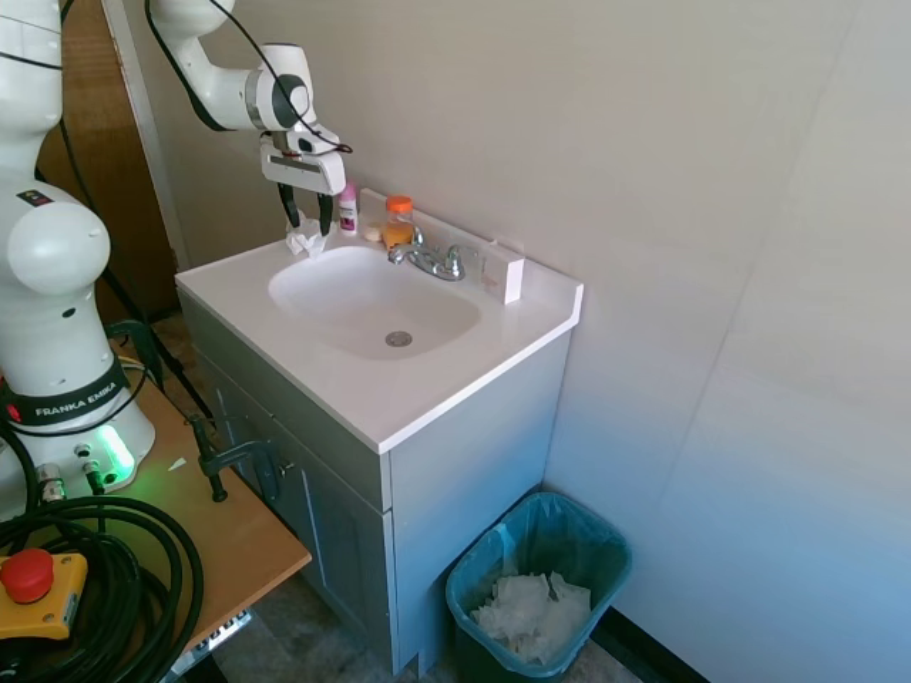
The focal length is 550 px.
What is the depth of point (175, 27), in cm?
75.2
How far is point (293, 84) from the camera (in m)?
0.927
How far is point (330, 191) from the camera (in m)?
1.058
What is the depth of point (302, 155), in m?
1.041
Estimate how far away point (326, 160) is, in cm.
103.2
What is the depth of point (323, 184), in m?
1.060
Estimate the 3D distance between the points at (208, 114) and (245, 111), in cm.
6.8
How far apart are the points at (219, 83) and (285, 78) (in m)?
0.107
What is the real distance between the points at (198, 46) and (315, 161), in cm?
25.3
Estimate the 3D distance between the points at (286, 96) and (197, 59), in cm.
13.8
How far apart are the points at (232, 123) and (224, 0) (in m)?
0.242
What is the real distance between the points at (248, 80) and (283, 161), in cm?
20.2
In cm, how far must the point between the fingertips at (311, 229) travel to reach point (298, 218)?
4.3
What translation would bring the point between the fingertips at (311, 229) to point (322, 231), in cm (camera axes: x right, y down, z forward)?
3.3, 1.0, -3.6
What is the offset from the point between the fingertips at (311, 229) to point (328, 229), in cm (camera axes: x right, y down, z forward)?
4.2, 0.5, -2.7
